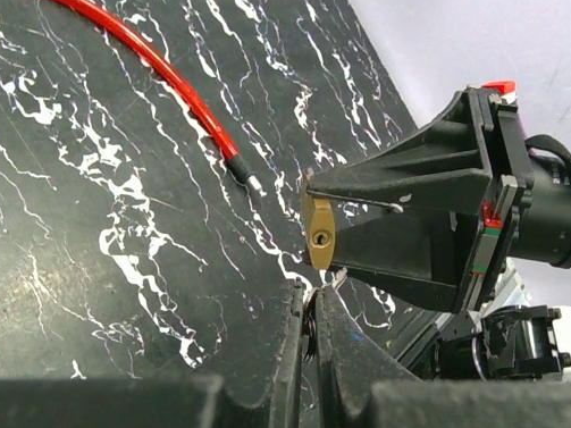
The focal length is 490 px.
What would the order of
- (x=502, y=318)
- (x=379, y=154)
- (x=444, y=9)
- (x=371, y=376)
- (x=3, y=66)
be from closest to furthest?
(x=371, y=376) → (x=379, y=154) → (x=3, y=66) → (x=502, y=318) → (x=444, y=9)

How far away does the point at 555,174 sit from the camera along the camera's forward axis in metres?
0.239

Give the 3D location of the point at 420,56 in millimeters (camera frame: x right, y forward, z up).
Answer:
(210, 757, 243)

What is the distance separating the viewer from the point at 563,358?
0.441 m

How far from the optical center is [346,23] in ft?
2.429

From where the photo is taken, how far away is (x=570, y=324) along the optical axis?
45.4cm

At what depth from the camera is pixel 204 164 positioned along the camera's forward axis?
0.468 m

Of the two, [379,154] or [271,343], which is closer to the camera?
[271,343]

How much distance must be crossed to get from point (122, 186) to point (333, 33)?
1.403 feet

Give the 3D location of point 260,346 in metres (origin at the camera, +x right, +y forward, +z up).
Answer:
(-0.005, 0.093, -0.025)

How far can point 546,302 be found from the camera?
0.758 m

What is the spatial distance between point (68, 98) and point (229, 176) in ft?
0.500

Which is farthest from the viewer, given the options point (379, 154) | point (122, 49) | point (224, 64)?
point (224, 64)

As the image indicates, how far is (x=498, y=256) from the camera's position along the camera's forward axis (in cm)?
22.4

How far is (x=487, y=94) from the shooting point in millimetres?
279

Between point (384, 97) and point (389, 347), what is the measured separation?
37.9 centimetres

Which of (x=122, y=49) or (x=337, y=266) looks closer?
(x=337, y=266)

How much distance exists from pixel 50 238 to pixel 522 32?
2.070 feet

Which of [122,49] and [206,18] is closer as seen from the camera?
[122,49]

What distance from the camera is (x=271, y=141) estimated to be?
53.9 centimetres

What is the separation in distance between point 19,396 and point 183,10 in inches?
21.69

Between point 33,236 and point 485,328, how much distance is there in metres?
0.436

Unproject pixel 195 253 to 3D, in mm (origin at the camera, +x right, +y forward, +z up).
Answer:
(-76, 425, -34)
